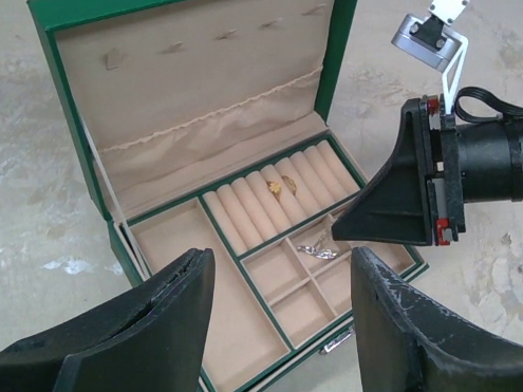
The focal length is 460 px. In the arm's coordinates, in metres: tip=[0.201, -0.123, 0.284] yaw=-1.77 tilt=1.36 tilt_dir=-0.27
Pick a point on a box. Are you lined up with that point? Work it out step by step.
Box: at (193, 54)
Where the gripper would land, going straight down: (199, 366)
Offset right in the picture ≈ -0.039 m
Offset up in the picture ≈ 0.180 m
Picture right, in the arm's axes = (cos(yaw), sin(yaw)) = (cos(-1.77), sin(-1.77)) = (-0.198, -0.980)
Picture up, in the arm's axes = (-sin(yaw), cos(yaw)) = (0.980, -0.198)
Move = offset right × picture right + offset up × picture up = -0.039 × (-0.198, -0.980) + 0.180 × (0.980, -0.198) = (0.184, 0.003) m
New position = tip + move = (0.201, -0.123) + (0.184, 0.003) = (0.385, -0.120) m
Length of the move = √(0.184² + 0.003²) = 0.184 m
Lined up (within 0.02 m)? 0.184 ≥ 0.02, so no
